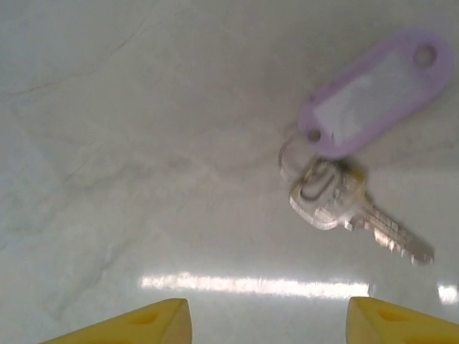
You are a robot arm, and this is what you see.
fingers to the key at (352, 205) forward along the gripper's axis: 4.3 centimeters
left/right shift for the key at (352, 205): 2.9 centimeters right
